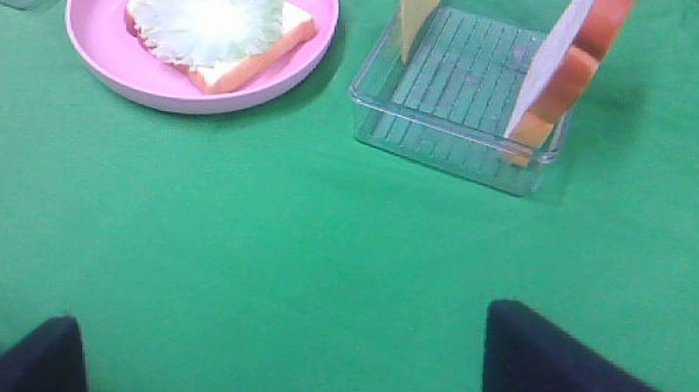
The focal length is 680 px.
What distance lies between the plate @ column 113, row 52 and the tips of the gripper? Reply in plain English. Right now, the plate @ column 113, row 52 is 434 millimeters from the gripper tips.
